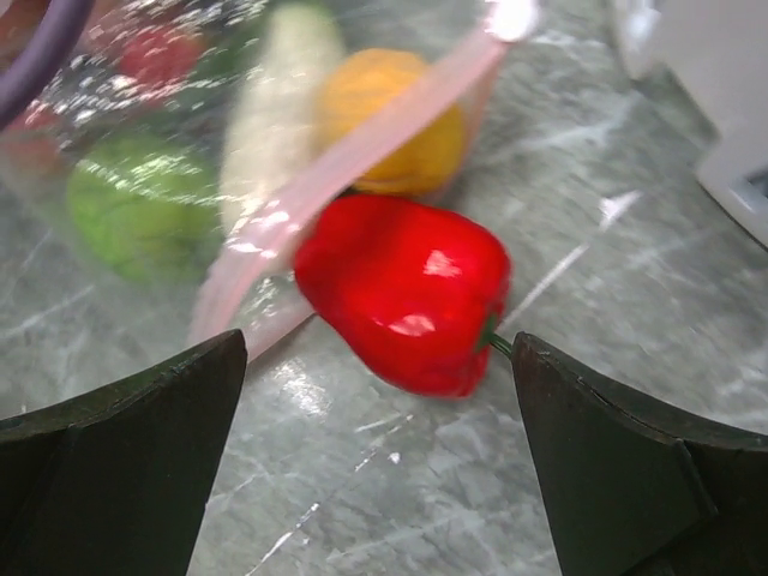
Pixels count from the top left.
Laterally, the red pepper seen at column 409, row 279 lies away from the gripper tips by 0.4 inches right.
The approach-axis offset between the TCP and the red pepper seen at column 409, row 279 is 1.2 inches.
